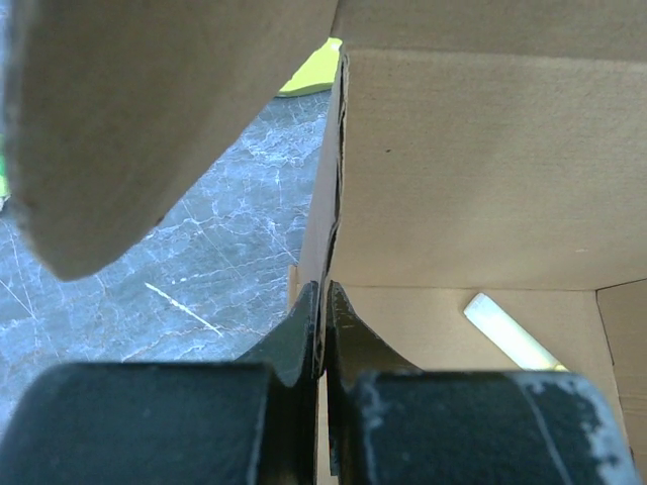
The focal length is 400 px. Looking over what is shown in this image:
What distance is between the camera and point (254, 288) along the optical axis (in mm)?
294

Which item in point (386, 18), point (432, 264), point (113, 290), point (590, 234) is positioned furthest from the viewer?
point (113, 290)

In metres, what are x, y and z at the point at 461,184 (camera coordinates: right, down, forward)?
(0.055, -0.024, 0.164)

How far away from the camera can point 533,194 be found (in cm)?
17.1

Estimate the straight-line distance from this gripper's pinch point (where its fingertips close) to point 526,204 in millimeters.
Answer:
103

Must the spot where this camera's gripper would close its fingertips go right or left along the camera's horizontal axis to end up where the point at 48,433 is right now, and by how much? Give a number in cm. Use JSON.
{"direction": "left", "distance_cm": 2.0}

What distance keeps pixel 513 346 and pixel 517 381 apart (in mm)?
293

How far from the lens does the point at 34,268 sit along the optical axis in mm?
280

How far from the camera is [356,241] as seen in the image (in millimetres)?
223

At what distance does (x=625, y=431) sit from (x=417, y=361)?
0.548ft

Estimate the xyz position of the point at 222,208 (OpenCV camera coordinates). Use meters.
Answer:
(-0.083, -0.027, 0.308)

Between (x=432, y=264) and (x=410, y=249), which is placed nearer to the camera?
(x=410, y=249)

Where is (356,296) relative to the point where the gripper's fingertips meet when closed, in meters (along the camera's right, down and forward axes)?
(0.022, 0.021, 0.151)

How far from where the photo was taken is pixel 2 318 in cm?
26.8

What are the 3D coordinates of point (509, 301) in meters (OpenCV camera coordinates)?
(0.143, 0.046, 0.314)

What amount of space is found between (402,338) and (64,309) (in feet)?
0.79

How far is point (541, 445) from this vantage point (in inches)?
1.19

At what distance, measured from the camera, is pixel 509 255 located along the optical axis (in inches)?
9.50

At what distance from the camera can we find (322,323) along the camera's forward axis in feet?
0.34

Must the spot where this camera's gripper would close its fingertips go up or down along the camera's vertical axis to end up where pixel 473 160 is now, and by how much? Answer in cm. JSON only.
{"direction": "up", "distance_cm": 5.0}

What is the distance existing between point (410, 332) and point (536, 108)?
20.7 centimetres

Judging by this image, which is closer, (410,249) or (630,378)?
(410,249)

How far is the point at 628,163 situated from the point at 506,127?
5.8 cm

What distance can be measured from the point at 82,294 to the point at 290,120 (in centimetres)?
20.8

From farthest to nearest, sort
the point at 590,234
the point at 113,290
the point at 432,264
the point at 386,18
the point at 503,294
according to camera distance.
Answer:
the point at 503,294 > the point at 113,290 > the point at 432,264 > the point at 590,234 > the point at 386,18

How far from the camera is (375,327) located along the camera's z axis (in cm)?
29.5

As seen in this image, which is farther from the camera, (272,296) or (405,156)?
(272,296)
